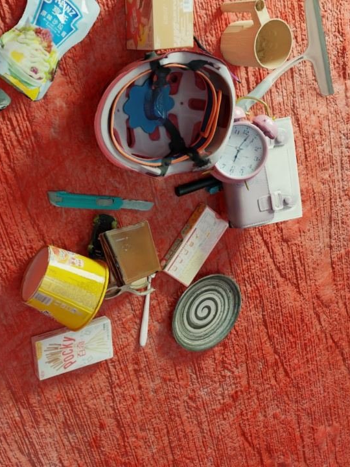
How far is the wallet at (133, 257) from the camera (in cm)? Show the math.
Edges: (122, 227), (139, 280)
Physical size ~ 9.9 cm
Size in pixels = sqrt((139 - 122)**2 + (280 - 227)**2) = 56 px
Focal length ~ 590 px
Distance = focal length * physical size / size in pixels = 590 * 9.9 / 56 = 104.3 cm
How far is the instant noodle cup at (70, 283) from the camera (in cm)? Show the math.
Edges: (29, 264), (100, 305)
Physical size ~ 14.4 cm
Size in pixels = sqrt((100 - 29)**2 + (305 - 264)**2) = 82 px
Distance = focal length * physical size / size in pixels = 590 * 14.4 / 82 = 103.6 cm
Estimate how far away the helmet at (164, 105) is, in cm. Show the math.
Edges: (95, 113), (235, 113)
Physical size ~ 23.6 cm
Size in pixels = 235 - 95 = 140 px
Distance = focal length * physical size / size in pixels = 590 * 23.6 / 140 = 99.5 cm
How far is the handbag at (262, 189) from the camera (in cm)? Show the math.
Edges: (275, 120), (275, 223)
Physical size ~ 19.8 cm
Size in pixels = 223 - 120 = 103 px
Distance = focal length * physical size / size in pixels = 590 * 19.8 / 103 = 113.4 cm
